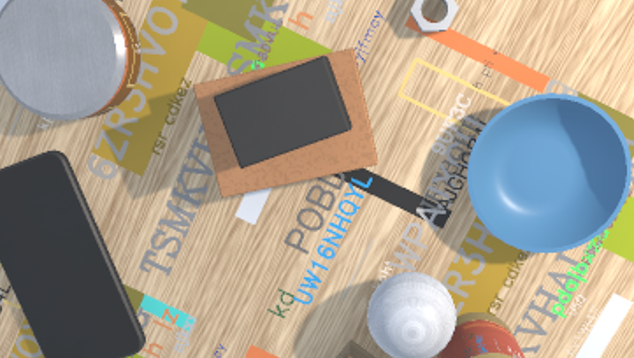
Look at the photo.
Give me the direct distance from the can at (x=65, y=51) to the box at (x=297, y=162).

16 cm

How much distance separates the camera from the can at (x=65, y=51)?

41 cm

the camera and the spot at (x=587, y=57) more than 21 cm apart?

Yes

Work out how far the bowl at (x=548, y=172) is from the block at (x=283, y=111).

18 cm

What is the Euclidean distance between the spot at (x=72, y=150) and the ball at (x=411, y=316)?

25 cm

The spot at (x=445, y=11) is how far from the camera?

42 cm

Let me check the distance from the spot at (x=165, y=353) to the spot at (x=587, y=57).

35 cm

The box at (x=297, y=162) — depth?

42 cm

